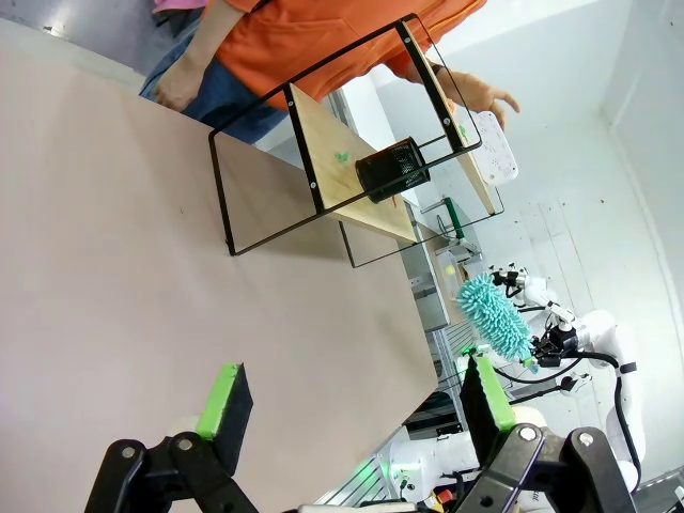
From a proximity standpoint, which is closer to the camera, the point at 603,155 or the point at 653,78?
the point at 653,78

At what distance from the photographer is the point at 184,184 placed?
489 mm

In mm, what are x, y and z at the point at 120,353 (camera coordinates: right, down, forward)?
(-216, 89, 329)

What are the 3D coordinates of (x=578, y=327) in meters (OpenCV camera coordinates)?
(0.677, 0.187, 0.954)

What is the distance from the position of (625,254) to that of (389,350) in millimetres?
3085

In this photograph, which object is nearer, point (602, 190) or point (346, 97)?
point (346, 97)

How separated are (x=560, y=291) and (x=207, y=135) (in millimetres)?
3394

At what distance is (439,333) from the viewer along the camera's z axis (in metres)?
2.025

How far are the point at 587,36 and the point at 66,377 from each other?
9.733 feet

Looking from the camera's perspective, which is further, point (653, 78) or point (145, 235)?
point (653, 78)

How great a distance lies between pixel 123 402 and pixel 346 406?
1.392 ft

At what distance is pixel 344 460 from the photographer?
585mm

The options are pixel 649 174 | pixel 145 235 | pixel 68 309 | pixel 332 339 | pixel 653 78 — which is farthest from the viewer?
pixel 649 174

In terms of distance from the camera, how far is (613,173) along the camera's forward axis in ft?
9.419

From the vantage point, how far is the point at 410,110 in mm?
2572

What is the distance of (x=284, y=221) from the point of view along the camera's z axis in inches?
27.23

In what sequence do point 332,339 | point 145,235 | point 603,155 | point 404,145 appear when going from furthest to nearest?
point 603,155 → point 332,339 → point 404,145 → point 145,235

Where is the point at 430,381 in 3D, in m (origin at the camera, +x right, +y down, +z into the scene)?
(0.262, 0.352, 1.093)

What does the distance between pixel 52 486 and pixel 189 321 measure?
0.248 metres

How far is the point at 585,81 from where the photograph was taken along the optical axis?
2.422m

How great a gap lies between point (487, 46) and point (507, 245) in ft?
6.261

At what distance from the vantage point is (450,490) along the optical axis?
1004 millimetres

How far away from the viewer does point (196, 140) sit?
1.762ft
